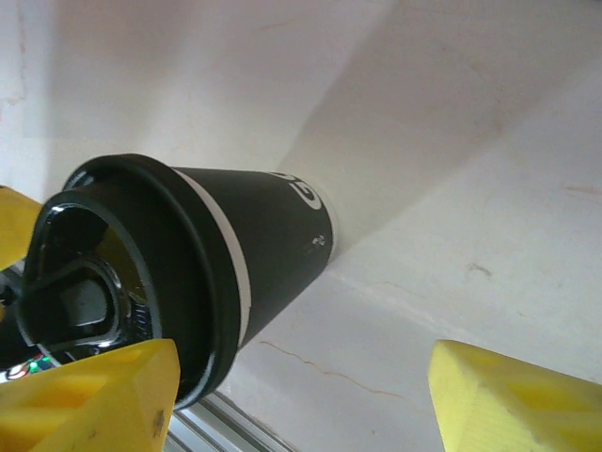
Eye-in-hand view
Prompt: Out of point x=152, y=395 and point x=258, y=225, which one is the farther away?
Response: point x=258, y=225

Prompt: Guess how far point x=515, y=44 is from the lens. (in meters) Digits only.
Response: 0.146

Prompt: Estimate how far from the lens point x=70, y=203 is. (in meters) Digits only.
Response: 0.108

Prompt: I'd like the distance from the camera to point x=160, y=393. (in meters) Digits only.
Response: 0.084

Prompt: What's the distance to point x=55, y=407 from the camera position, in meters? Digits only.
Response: 0.063

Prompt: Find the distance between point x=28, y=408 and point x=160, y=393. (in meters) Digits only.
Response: 0.028

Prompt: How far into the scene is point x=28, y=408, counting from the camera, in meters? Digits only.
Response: 0.062

